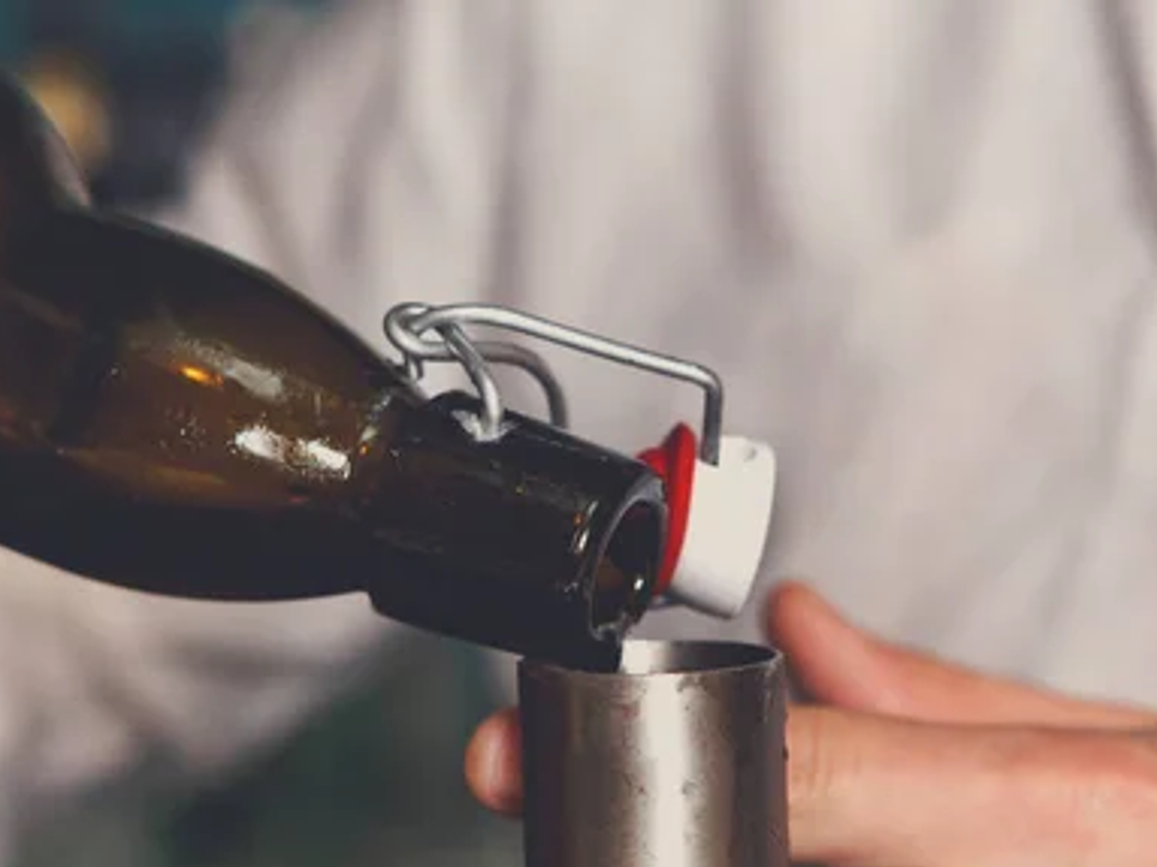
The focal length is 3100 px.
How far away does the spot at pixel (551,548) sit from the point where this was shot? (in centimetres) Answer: ~44.2cm
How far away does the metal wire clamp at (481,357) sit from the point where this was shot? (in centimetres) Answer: ~44.5cm
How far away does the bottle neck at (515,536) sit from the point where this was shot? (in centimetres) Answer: ~44.4cm
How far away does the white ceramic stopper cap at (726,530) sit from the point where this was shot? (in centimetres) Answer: ~45.6cm
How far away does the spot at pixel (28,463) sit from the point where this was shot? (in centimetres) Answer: ~47.6cm
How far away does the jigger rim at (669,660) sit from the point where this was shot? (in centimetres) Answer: ~45.2cm
